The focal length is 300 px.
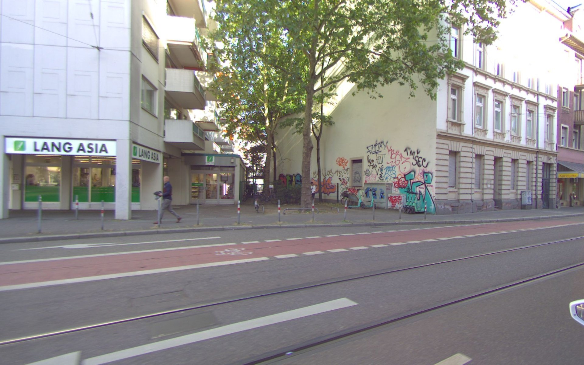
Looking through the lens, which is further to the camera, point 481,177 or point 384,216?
point 481,177

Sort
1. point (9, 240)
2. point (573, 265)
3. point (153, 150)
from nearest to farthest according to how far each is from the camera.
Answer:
point (573, 265) → point (9, 240) → point (153, 150)

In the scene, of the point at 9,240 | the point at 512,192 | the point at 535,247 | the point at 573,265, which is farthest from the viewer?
the point at 512,192

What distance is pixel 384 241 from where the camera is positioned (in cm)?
818

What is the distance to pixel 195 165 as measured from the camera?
22.1 meters

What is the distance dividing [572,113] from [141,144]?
115ft

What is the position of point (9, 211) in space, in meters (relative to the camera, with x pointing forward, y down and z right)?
(13.63, 1.18, -12.97)

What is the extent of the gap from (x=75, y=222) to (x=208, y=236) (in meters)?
5.80

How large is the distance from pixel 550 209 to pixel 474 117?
7.78 meters

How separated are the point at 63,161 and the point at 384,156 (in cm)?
1849

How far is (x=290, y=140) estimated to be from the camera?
95.3 feet

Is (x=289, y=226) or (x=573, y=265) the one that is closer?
(x=573, y=265)

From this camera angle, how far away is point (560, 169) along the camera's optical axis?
24242mm

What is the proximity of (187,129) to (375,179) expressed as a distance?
12.3 metres

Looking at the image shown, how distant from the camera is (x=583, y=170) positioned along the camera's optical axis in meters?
24.3

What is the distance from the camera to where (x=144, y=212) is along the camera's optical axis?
48.5ft

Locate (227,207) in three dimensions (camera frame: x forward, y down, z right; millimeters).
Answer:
(17622, 1307, -3908)

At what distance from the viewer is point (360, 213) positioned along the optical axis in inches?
611

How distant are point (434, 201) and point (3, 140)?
20.0 m

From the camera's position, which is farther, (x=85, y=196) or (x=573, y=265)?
(x=85, y=196)

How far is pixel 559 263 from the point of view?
6.14 m

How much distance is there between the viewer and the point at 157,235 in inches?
361

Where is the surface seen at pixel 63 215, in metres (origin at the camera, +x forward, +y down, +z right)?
(12.49, 1.23, -9.65)
